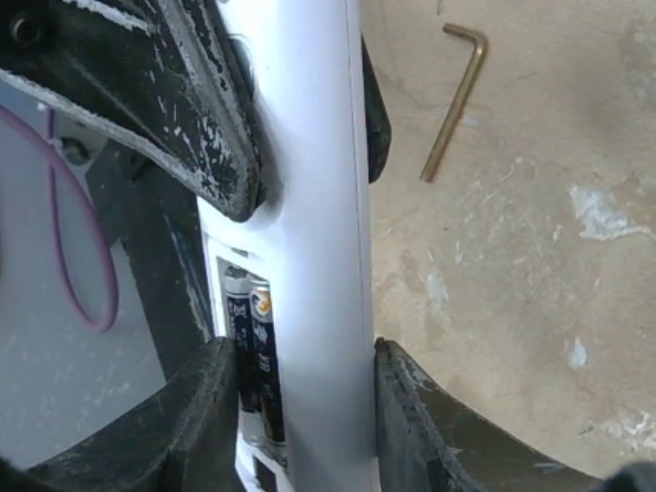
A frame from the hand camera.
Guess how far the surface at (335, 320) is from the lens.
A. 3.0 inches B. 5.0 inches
B.
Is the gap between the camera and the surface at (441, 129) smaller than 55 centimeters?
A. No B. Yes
B.
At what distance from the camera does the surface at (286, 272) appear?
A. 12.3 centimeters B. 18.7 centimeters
A.
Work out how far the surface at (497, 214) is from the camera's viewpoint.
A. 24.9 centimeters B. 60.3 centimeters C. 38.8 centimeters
A.
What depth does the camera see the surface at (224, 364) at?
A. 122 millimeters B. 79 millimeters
A.
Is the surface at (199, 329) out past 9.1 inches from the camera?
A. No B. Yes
B.
